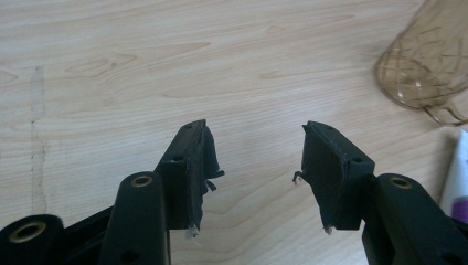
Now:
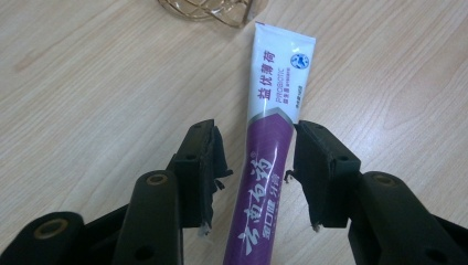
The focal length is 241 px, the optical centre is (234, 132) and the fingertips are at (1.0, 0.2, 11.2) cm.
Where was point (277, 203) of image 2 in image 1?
out of view
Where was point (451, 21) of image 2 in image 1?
out of view
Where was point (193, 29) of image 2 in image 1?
[399, 110]
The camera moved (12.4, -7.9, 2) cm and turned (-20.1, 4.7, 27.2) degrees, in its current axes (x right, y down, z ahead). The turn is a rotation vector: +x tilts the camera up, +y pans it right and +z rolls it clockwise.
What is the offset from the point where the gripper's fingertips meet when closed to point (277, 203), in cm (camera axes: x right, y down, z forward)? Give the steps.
Same point in image 1: out of view, so can't triangulate
Depth by eye: about 14.2 cm
Right of the camera = (x - centre x) * depth / focal length = (277 - 234) * 14.2 / 241 = 2.5 cm
Down from the camera = (y - centre y) * depth / focal length = (203 - 132) * 14.2 / 241 = 4.2 cm
Offset = (right, down, depth) - fingertips = (2.5, 4.2, 14.2) - (1.0, 0.2, 11.2) = (1.5, 4.0, 3.0) cm
Between the fingers? no
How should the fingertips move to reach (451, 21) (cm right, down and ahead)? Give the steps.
Same point in image 1: out of view, so can't triangulate
Depth by eye: about 18.7 cm
Right of the camera: about 17.1 cm
Down from the camera: about -8.7 cm
Offset = (right, down, depth) - fingertips = (17.1, -8.7, 18.7) - (1.0, 0.2, 11.2) = (16.1, -8.9, 7.5) cm
Between the fingers? no
